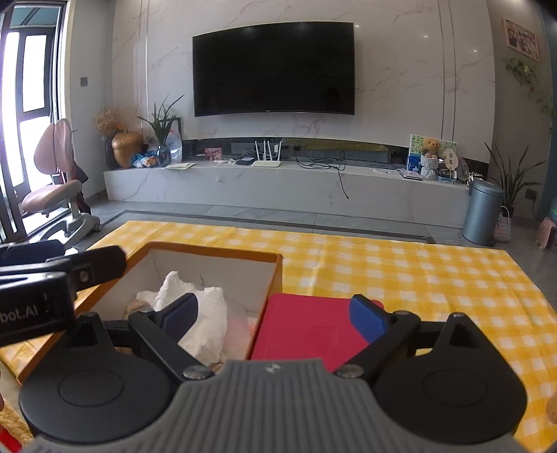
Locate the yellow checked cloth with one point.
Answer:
(418, 272)

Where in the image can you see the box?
(216,252)

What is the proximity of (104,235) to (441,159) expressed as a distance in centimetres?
242.7

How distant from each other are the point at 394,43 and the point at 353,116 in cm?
65.4

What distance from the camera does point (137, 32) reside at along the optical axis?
161.5 cm

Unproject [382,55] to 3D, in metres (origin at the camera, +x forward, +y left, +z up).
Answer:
(1.367, -0.741, 1.221)

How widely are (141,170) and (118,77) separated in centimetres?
106.3

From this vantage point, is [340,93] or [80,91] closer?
[340,93]

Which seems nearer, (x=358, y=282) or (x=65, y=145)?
(x=358, y=282)

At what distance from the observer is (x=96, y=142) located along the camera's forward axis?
2.026 m

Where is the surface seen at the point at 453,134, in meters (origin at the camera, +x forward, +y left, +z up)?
(1.473, -1.300, 0.726)

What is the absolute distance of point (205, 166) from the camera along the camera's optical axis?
6.022ft

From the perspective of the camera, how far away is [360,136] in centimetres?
168.8

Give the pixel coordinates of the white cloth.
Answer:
(205, 314)

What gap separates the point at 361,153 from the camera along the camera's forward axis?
1751 mm

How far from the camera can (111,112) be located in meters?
1.875

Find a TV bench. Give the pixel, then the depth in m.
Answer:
[279, 185], 1.738 m

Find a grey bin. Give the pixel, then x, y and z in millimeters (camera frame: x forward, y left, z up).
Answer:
(482, 213), at (1251, -1307, 132)

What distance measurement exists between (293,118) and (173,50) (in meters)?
1.206

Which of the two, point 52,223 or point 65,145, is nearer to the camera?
point 65,145

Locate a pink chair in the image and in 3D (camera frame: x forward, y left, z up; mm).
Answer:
(56, 188), at (1185, 1360, 283)

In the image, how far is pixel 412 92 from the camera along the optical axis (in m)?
1.431

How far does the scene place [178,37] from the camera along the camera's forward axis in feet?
5.240
